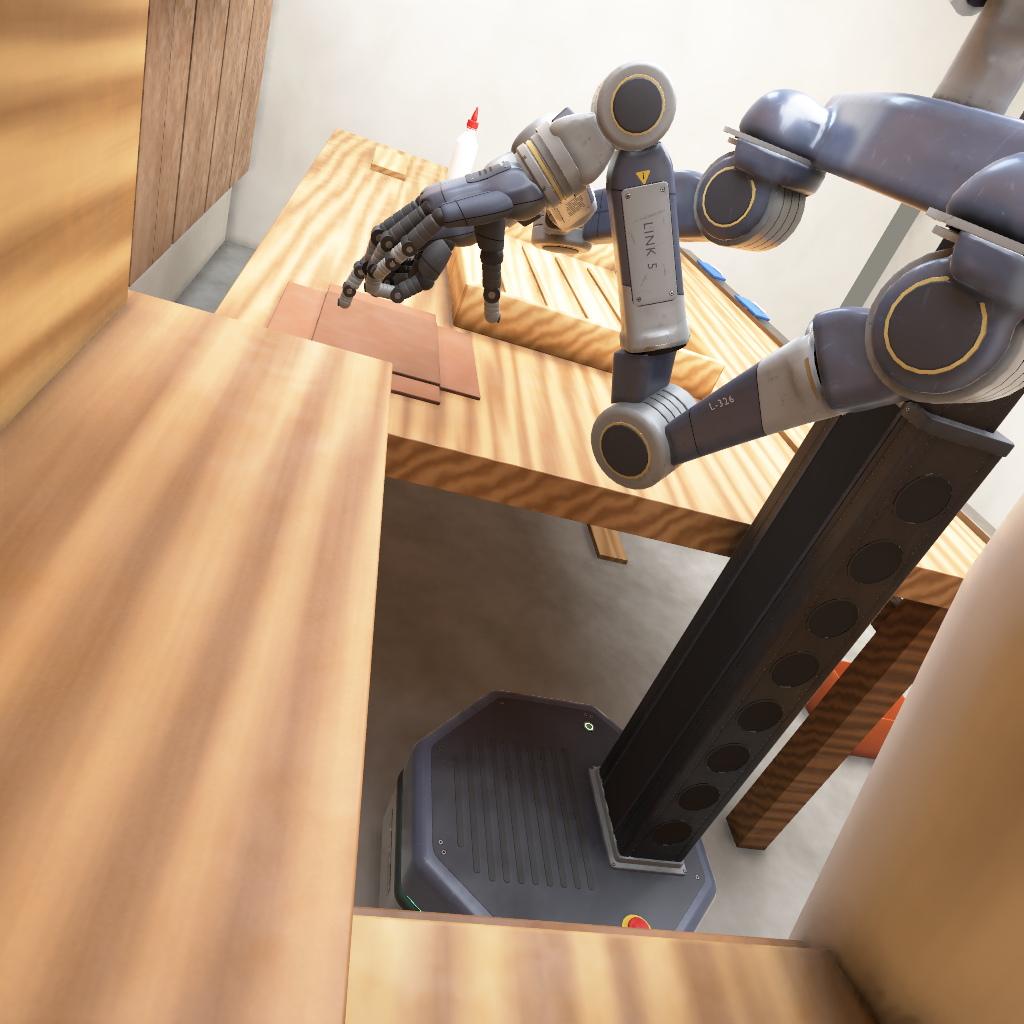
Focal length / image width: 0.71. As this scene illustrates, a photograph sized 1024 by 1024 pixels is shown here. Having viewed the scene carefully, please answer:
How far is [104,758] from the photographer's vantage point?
0.247 m

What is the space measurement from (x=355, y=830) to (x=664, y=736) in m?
0.891

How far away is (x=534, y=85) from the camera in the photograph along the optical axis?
327.9cm

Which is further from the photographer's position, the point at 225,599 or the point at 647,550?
the point at 647,550

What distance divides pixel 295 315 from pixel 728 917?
52.39 inches

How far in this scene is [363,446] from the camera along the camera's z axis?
468 millimetres

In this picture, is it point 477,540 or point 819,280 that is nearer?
point 477,540

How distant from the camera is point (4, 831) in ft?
0.716

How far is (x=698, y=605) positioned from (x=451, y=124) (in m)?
2.433

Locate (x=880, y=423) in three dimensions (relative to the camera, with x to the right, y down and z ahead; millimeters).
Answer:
(397, -95, 799)

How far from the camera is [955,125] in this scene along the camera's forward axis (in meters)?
0.592

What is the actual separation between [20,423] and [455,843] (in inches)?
34.93

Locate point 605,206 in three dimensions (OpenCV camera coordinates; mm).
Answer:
(128, -417, 1013)

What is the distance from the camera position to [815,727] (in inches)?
56.04

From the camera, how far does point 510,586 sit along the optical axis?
2.046m

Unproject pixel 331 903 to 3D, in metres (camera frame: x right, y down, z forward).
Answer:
(-0.057, 0.123, 0.233)

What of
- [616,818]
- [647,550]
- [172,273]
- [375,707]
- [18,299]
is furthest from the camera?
[172,273]

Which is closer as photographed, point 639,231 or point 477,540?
point 639,231

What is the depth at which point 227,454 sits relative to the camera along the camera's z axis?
0.411 meters

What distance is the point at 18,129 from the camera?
312 millimetres

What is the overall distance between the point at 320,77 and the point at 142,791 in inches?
141.62

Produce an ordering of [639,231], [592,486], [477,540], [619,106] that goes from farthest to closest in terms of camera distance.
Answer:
[477,540] > [592,486] > [639,231] > [619,106]

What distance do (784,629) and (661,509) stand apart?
0.217 meters
